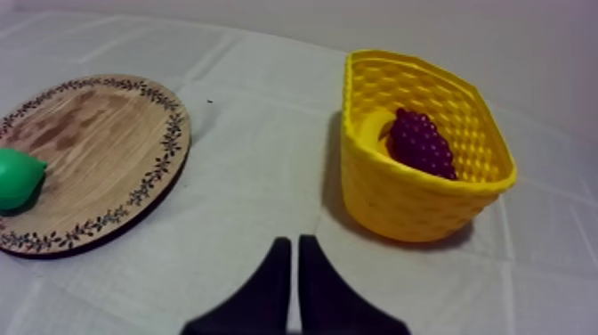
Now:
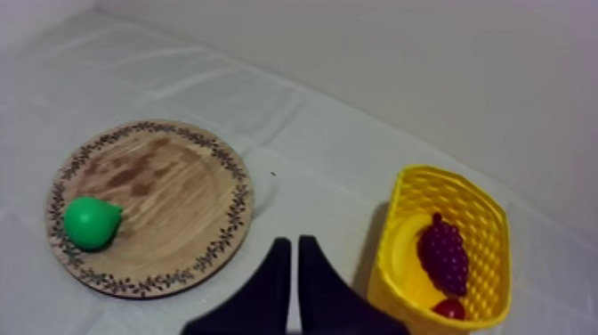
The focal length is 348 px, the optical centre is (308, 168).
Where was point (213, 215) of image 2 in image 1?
[146, 148]
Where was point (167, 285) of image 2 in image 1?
[98, 229]
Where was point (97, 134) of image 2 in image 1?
[19, 103]
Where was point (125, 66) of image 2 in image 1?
[46, 45]
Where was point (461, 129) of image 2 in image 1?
[404, 37]
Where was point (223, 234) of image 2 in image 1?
[159, 163]
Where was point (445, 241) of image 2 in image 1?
[417, 128]
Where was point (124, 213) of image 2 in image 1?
[48, 168]
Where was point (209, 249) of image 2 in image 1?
[144, 180]
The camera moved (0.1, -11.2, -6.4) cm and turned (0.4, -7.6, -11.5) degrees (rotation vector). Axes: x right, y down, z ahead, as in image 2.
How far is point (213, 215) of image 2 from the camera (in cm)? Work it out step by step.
Same point in image 1: (146, 148)
Lens distortion: too large to triangulate
Estimated depth: about 44.3 cm
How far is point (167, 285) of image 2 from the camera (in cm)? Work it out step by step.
Same point in image 1: (98, 229)
Lens distortion: too large to triangulate
Estimated depth: about 35.9 cm
